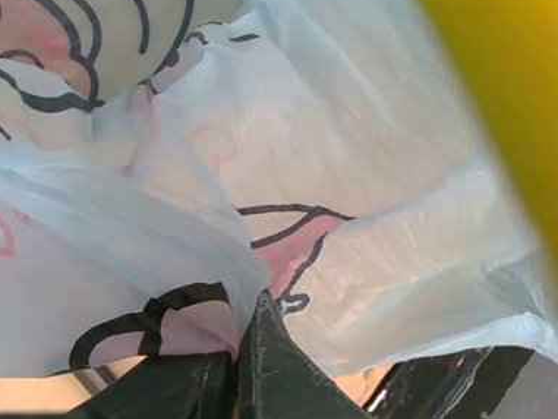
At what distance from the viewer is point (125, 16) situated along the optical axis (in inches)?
10.91

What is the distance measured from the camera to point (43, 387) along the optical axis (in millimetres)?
297

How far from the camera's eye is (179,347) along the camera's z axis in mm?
104

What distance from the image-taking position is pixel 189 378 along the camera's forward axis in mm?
91

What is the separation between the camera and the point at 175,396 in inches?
3.32

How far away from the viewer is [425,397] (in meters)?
0.443

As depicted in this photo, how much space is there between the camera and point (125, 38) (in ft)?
0.917
